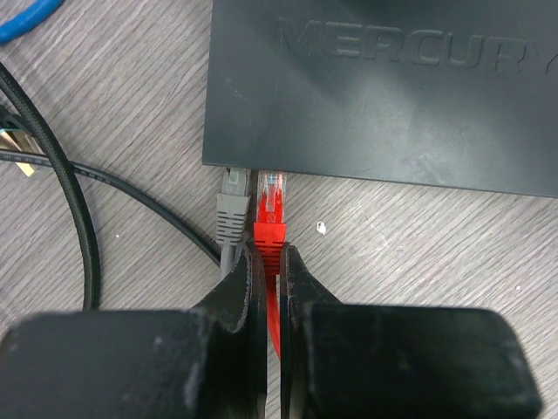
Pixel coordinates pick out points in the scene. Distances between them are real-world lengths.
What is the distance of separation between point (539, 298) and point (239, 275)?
0.145 m

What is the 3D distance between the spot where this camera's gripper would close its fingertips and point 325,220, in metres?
0.029

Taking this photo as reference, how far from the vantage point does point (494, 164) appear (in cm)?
12.7

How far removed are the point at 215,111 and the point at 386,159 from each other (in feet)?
0.218

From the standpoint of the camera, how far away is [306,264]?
6.27 inches

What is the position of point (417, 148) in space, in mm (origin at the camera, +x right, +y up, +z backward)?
(51, 23, -127)

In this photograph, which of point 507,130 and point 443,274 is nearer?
point 507,130

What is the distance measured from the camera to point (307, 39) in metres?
0.124

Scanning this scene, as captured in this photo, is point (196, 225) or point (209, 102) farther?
point (196, 225)

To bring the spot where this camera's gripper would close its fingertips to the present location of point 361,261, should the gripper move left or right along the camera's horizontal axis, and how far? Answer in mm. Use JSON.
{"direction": "right", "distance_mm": 41}

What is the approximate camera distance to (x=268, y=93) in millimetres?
126

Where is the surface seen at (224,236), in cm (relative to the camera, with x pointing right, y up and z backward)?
(-2.3, -1.0, -14.5)

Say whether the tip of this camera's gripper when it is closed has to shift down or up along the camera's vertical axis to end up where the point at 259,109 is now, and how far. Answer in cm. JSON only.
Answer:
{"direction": "up", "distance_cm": 5.6}

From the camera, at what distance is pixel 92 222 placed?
160 millimetres

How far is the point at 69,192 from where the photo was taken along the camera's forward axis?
0.144m

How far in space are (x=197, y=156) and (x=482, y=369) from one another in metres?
0.141

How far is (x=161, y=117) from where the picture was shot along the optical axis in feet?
0.503

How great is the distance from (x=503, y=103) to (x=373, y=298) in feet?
0.316

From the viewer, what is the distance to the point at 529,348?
162 mm

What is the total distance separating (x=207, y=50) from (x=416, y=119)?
0.093m

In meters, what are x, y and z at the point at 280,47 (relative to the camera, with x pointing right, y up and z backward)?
(0.000, 0.060, -0.124)

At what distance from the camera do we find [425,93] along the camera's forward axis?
0.125 m

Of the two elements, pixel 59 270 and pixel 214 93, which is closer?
pixel 214 93

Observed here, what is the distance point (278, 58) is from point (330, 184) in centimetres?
5.8

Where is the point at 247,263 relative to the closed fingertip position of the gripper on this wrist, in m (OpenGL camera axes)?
(-0.008, 0.001, 0.034)
